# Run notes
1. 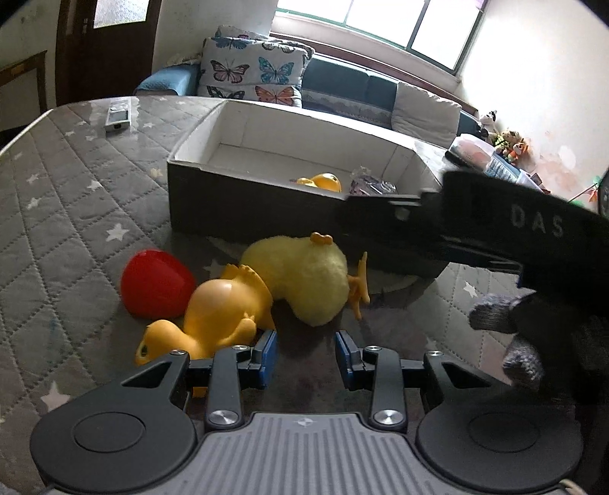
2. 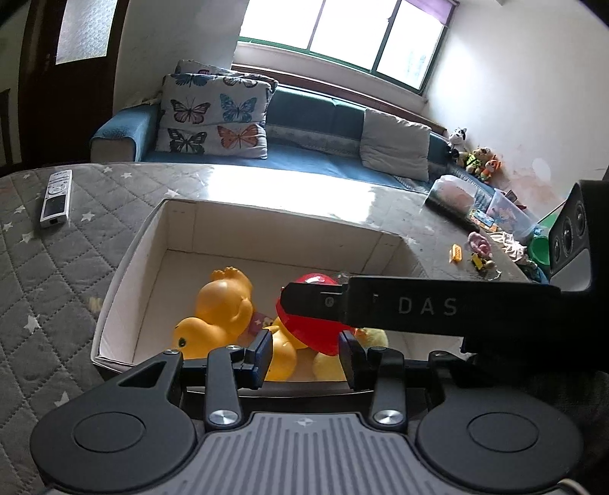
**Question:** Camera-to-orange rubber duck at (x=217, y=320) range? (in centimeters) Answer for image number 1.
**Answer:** ~14.7 cm

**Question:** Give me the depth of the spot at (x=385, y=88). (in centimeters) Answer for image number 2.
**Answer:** ~231.5 cm

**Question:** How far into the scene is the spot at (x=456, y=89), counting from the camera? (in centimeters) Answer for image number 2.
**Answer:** ~212.9 cm

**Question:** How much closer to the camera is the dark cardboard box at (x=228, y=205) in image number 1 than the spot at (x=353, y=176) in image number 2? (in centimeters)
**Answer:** 141.2 cm

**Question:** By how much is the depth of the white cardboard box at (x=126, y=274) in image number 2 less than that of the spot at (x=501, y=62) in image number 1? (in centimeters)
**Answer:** 150.3 cm

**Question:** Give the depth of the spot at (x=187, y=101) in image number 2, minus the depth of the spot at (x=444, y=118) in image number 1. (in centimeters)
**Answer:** -56.4 cm

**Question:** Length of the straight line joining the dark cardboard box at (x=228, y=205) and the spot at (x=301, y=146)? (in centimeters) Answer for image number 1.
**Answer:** ~20.0 cm

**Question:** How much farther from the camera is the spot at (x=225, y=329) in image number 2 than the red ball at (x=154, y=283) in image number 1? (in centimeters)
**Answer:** 3.0 cm

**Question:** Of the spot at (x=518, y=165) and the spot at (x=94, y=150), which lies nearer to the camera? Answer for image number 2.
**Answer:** the spot at (x=94, y=150)

